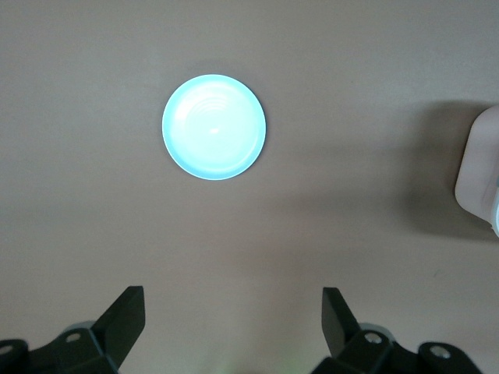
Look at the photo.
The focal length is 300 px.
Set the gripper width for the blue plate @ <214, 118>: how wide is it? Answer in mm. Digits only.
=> 186
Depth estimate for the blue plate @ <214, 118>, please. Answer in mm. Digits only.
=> 549
